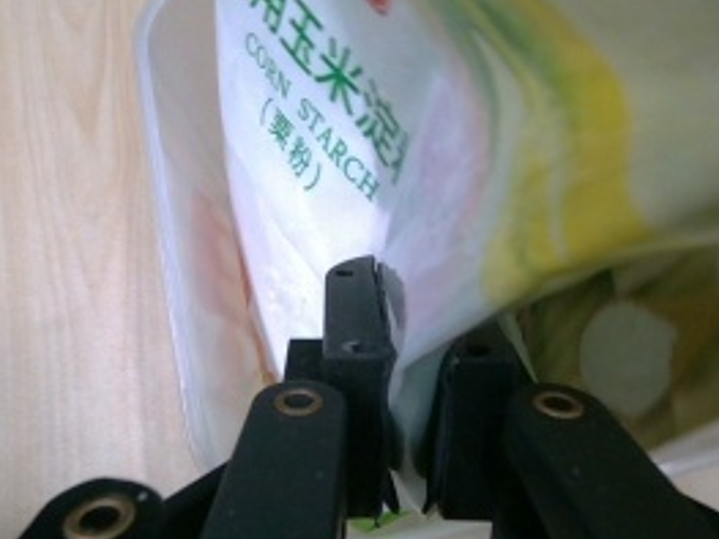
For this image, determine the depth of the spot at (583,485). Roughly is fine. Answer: about 58 mm
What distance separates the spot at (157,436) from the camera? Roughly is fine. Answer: about 196 mm
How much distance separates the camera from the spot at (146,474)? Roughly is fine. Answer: about 191 mm
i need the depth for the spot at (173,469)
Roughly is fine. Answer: about 192 mm
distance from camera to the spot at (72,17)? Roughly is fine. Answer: about 266 mm
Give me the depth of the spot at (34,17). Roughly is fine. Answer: about 267 mm
